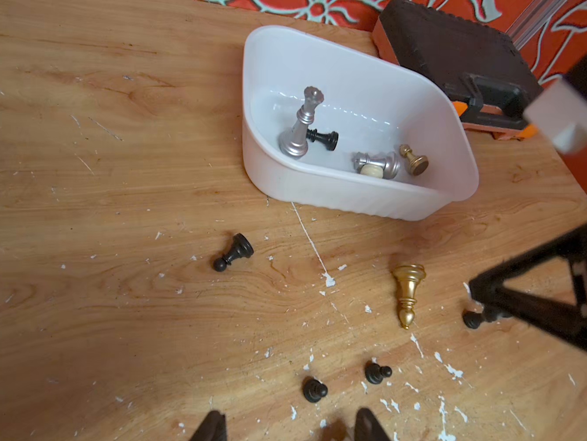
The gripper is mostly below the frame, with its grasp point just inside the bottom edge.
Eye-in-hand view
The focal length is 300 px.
For a straight-on approach to the white storage box at pixel (385, 109), what lateral and vertical repositioning does the gripper need first?

0.120m right and 0.074m up.

What is the current distance between the fingertips and the toppled black pawn at pixel (241, 248)?

0.158m.

Along the line the hand is pointing, how far ahead of the fingertips does the white storage box at pixel (385, 109) lie?

0.342m.

